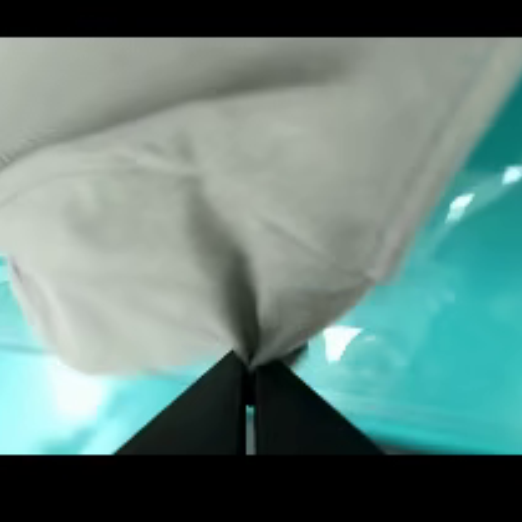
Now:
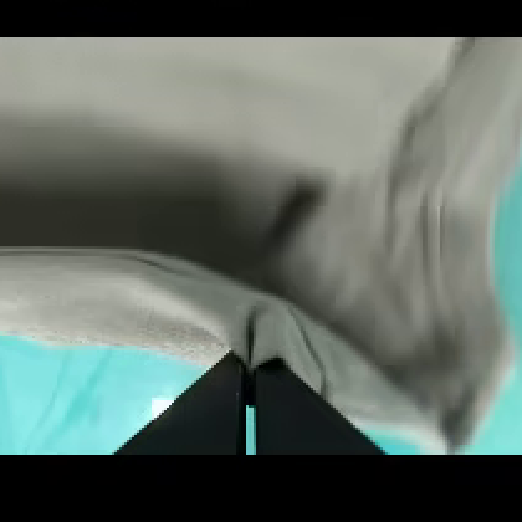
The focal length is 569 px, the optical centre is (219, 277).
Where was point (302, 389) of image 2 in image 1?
on the gripper
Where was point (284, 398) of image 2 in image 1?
on the gripper
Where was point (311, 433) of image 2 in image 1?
on the gripper
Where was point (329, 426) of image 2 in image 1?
on the gripper
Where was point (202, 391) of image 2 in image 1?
on the gripper
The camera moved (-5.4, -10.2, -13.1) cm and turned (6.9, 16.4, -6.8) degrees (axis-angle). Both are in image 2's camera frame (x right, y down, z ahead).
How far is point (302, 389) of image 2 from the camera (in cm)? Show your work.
Same point in image 1: it moves with the camera, so can't triangulate
Depth ≈ 13.8 cm
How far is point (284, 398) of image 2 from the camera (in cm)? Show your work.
Same point in image 1: it moves with the camera, so can't triangulate
Depth ≈ 12.9 cm
